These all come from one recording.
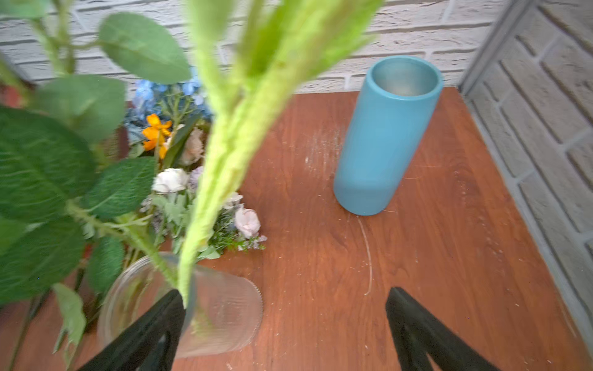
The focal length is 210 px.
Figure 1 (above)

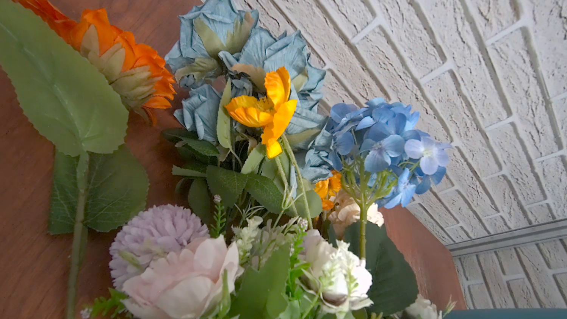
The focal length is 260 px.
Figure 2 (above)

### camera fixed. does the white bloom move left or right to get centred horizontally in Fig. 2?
right

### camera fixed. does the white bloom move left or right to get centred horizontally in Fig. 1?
right

